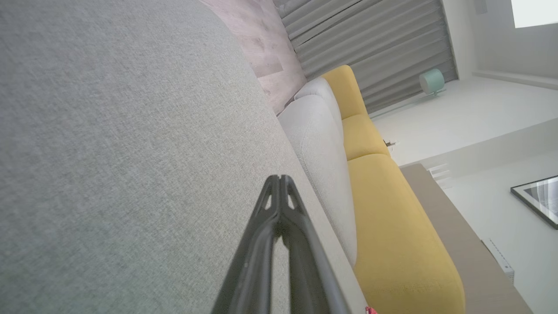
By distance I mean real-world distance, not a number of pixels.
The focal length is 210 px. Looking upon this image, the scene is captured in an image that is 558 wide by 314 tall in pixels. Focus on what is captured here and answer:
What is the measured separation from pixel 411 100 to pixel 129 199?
3.840 m

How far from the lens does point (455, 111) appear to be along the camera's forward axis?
2.237 m

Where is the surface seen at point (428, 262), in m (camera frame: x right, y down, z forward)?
(0.547, 0.352, 0.756)

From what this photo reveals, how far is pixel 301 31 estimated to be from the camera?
318.9 centimetres

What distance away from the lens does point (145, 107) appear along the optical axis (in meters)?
0.158

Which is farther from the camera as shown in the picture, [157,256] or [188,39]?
[188,39]

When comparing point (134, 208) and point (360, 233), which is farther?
point (360, 233)

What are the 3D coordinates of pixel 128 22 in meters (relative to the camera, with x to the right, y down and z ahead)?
(-0.128, -0.123, 0.174)

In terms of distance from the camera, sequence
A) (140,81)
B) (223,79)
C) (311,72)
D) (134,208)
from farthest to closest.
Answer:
(311,72) > (223,79) > (140,81) > (134,208)

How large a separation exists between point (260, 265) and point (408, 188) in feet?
4.566

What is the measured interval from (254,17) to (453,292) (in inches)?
89.30

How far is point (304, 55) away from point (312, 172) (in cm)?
322.3

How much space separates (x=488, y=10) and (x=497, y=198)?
7.962 ft

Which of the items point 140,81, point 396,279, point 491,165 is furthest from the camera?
point 491,165

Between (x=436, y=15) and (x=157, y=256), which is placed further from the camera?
(x=436, y=15)

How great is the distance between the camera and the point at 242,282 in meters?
0.055

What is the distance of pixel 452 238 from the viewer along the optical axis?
1.101 metres

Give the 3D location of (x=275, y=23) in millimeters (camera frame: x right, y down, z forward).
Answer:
(-40, -1784, 2629)

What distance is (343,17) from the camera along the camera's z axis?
118.40 inches

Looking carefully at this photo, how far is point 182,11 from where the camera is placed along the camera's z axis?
258 mm

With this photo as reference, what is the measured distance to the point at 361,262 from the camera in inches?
34.02

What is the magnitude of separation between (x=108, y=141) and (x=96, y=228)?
5.2cm

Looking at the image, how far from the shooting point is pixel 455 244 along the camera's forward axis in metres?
1.065
